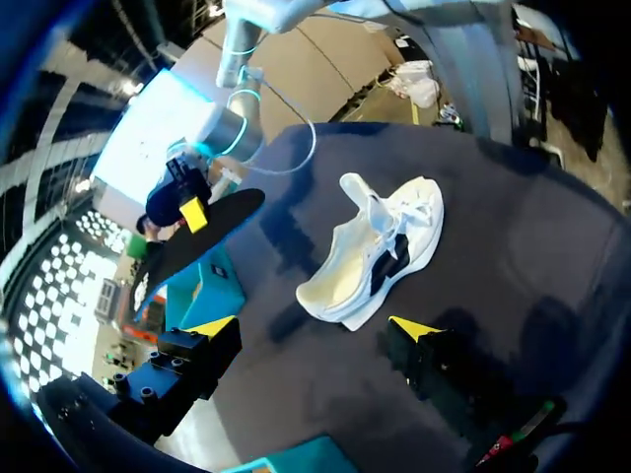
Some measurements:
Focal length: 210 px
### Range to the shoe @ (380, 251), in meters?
0.260

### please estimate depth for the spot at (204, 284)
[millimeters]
459

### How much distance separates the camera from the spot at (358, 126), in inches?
22.9

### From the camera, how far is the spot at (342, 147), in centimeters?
58.2

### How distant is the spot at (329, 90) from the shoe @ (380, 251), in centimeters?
252.7

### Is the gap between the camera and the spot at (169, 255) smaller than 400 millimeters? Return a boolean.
true

